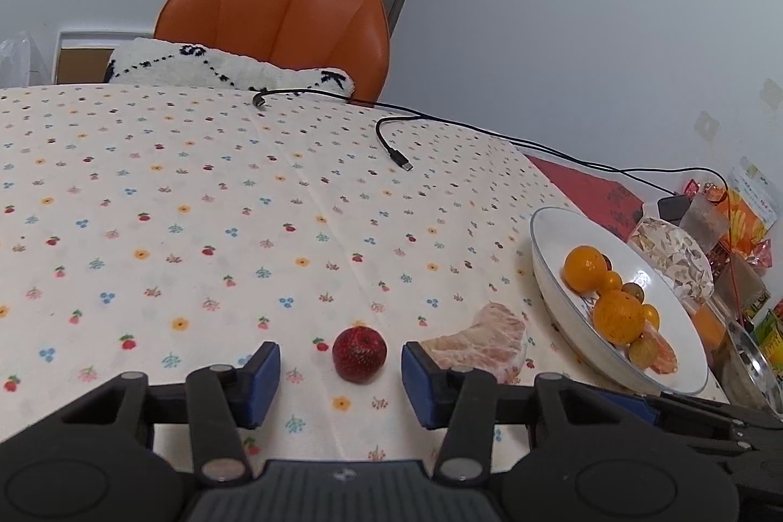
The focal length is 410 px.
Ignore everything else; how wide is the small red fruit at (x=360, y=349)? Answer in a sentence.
The breadth of the small red fruit at (x=360, y=349) is about 1 inch.

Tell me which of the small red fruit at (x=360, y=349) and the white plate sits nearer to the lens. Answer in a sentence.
Between the small red fruit at (x=360, y=349) and the white plate, the one that comes first in depth is the small red fruit.

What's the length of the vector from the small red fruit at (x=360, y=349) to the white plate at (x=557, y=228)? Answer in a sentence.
The Euclidean distance from the small red fruit at (x=360, y=349) to the white plate at (x=557, y=228) measures 10 inches.

